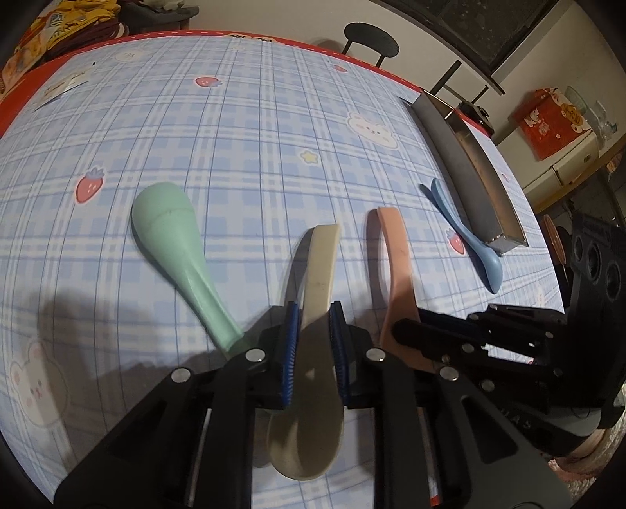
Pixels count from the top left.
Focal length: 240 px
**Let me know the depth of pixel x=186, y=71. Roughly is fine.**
The depth is 7 in.

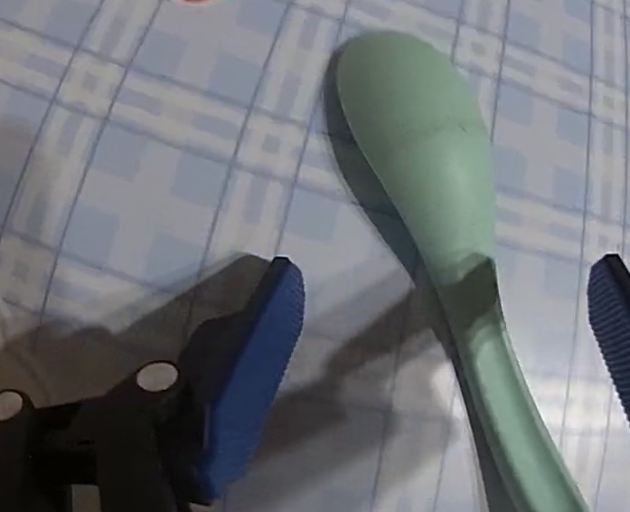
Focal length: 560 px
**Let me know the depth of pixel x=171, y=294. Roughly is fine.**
The depth is 5 in.

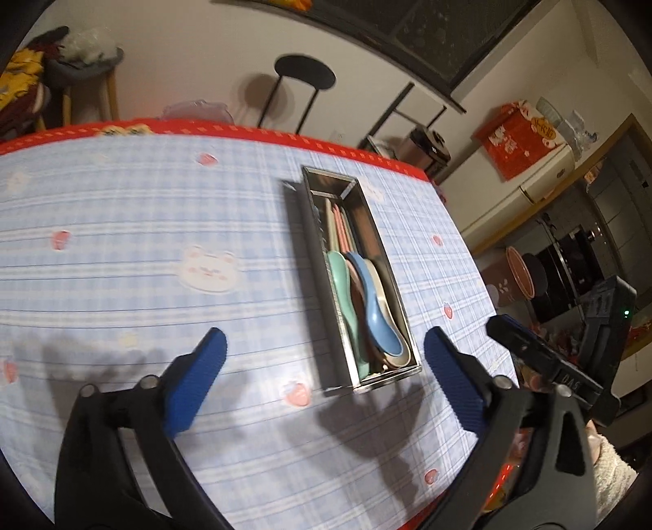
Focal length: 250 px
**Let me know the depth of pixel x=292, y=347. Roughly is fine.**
The depth is 9 in.

